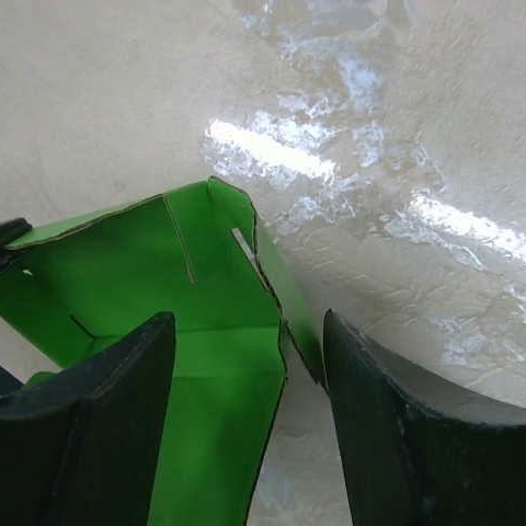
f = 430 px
What's the distance between the gripper's fingertips and the bright green paper box at (212,254)?
=> 27 mm
